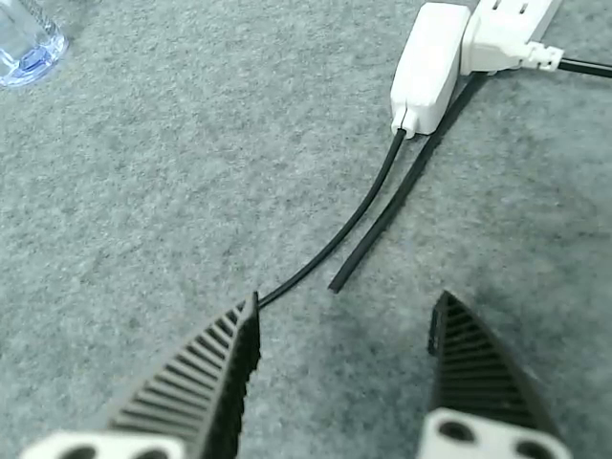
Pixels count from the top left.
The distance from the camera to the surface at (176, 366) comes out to 92 millimetres.
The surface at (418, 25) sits 186 millimetres from the camera.
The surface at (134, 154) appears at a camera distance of 252 millimetres.
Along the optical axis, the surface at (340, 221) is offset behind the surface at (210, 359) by 96 millimetres.
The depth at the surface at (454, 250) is 169 millimetres.
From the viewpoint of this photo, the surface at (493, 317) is 153 millimetres away.
